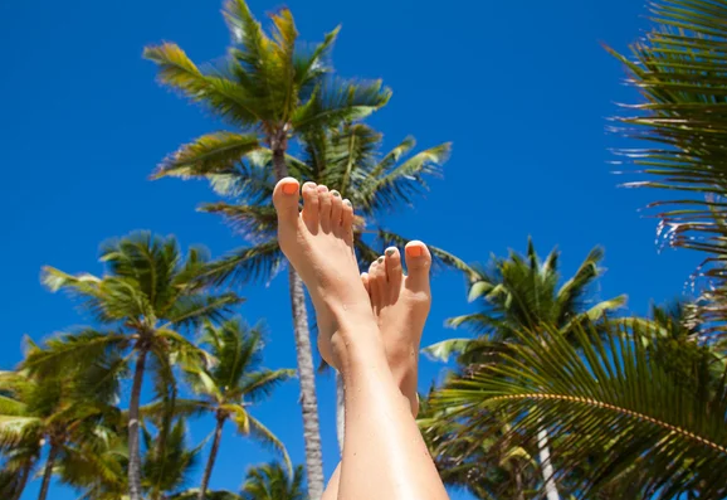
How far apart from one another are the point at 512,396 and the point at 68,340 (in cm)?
1096

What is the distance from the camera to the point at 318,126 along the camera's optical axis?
35.1 ft

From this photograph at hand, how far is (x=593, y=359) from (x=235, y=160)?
8.47 metres

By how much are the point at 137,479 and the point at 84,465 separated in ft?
9.77

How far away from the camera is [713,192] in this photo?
209 cm

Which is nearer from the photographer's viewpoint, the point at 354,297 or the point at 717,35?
the point at 717,35

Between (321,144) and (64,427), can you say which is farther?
(64,427)

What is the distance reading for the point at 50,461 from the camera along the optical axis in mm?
14233

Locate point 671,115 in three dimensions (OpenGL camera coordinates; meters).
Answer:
(0.93, 0.41, -2.13)

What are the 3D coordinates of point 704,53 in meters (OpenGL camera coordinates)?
(1.00, 0.58, -2.07)

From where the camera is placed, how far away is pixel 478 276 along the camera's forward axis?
1361 centimetres

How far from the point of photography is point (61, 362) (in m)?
11.8

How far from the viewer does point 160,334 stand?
12.5 metres

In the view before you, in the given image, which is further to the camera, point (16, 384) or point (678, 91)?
point (16, 384)

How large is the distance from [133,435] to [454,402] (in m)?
10.6

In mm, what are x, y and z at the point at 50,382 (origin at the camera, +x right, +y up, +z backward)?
(-6008, -2538, -13625)

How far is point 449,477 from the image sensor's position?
14.5m

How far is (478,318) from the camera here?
15.0 m

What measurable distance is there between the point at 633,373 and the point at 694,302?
1.33 feet

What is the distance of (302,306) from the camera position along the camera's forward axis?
9.90 metres

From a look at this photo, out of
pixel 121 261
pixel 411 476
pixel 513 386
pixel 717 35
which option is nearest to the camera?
pixel 411 476

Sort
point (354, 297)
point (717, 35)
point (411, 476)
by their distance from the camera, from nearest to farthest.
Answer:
point (411, 476) → point (717, 35) → point (354, 297)

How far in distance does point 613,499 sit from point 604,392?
446 millimetres
